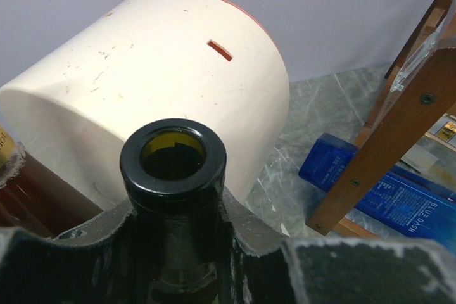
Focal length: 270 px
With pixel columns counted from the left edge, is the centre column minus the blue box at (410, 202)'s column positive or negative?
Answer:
negative
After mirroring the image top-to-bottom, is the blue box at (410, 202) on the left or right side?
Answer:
right
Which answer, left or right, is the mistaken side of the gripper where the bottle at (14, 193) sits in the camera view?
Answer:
right
